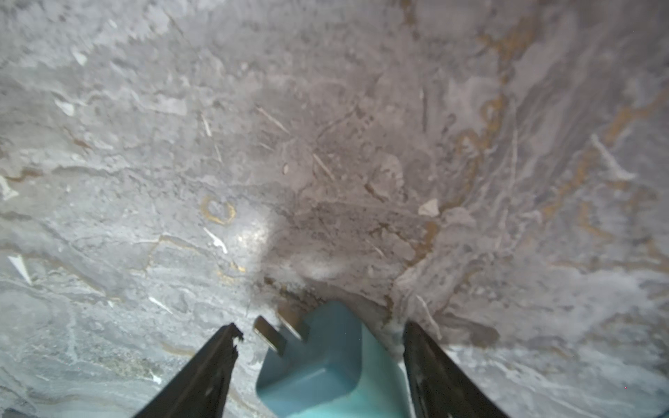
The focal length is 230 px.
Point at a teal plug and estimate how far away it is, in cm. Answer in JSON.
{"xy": [331, 372], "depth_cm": 7.5}
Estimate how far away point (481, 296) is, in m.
0.083
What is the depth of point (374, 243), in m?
0.083
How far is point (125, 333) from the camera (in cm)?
13.3
